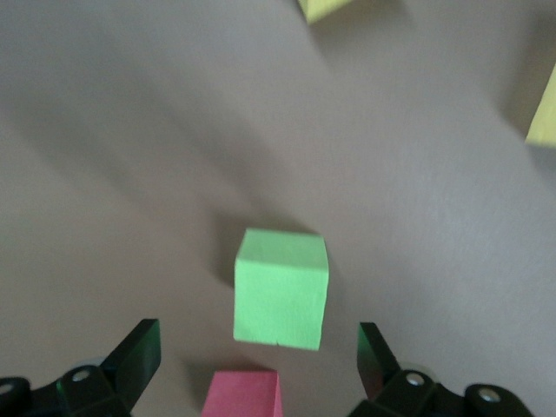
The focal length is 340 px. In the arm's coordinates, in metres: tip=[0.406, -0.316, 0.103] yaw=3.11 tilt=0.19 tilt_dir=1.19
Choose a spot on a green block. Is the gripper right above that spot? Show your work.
Green block: pixel (281, 265)
Where the gripper would land: (269, 289)
Error right in the picture ≈ 0.008 m
Error up in the picture ≈ 0.015 m
Picture right, in the arm's axes = (cos(yaw), sin(yaw)) = (cos(3.11), sin(3.11)) = (-1.000, 0.032)
Picture up, in the arm's axes = (-sin(yaw), cos(yaw)) = (-0.032, -1.000)
Move = error right × picture right + error up × picture up = 0.008 × (-1.000, 0.032) + 0.015 × (-0.032, -1.000) = (-0.008, -0.015) m
Goal = tip + move = (0.406, -0.316) + (-0.008, -0.015) = (0.398, -0.331) m
Distance to move = √((-0.008)² + (-0.015)²) = 0.017 m
Lined up (within 0.02 m)? 0.017 < 0.02, so yes
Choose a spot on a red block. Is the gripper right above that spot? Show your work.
Red block: pixel (238, 394)
Where the gripper would land: (269, 289)
Error right in the picture ≈ -0.034 m
Error up in the picture ≈ -0.122 m
Picture right, in the arm's axes = (cos(yaw), sin(yaw)) = (cos(3.11), sin(3.11)) = (-1.000, 0.032)
Picture up, in the arm's axes = (-sin(yaw), cos(yaw)) = (-0.032, -1.000)
Move = error right × picture right + error up × picture up = -0.034 × (-1.000, 0.032) + (-0.122) × (-0.032, -1.000) = (0.038, 0.121) m
Goal = tip + move = (0.406, -0.316) + (0.038, 0.121) = (0.444, -0.195) m
Distance to move = √(0.038² + 0.121²) = 0.127 m
Lined up (within 0.02 m)? 0.127 ≥ 0.02, so no
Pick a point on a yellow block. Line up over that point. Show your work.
Yellow block: pixel (541, 135)
Where the gripper would land: (269, 289)
Error right in the picture ≈ 0.182 m
Error up in the picture ≈ 0.091 m
Picture right, in the arm's axes = (cos(yaw), sin(yaw)) = (cos(3.11), sin(3.11)) = (-1.000, 0.032)
Picture up, in the arm's axes = (-sin(yaw), cos(yaw)) = (-0.032, -1.000)
Move = error right × picture right + error up × picture up = 0.182 × (-1.000, 0.032) + 0.091 × (-0.032, -1.000) = (-0.185, -0.085) m
Goal = tip + move = (0.406, -0.316) + (-0.185, -0.085) = (0.221, -0.401) m
Distance to move = √((-0.185)² + (-0.085)²) = 0.204 m
Lined up to begin with (within 0.02 m)? 0.204 ≥ 0.02, so no
